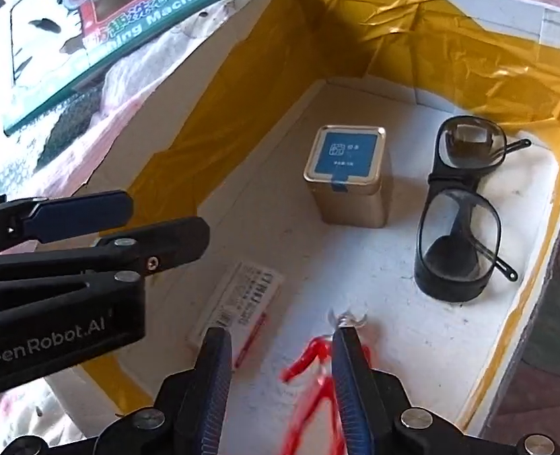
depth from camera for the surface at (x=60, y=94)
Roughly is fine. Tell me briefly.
Around 45 centimeters.
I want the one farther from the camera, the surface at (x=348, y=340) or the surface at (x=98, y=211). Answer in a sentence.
The surface at (x=98, y=211) lies farther out.
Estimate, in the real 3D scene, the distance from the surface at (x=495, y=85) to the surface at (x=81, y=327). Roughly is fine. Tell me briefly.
Best guess: 29 centimeters.
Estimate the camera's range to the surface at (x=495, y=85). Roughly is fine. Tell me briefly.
25 centimeters from the camera.
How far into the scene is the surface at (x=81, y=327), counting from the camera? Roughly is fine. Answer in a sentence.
It's 9 centimeters away.
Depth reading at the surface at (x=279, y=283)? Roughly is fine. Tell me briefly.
About 28 centimeters from the camera.
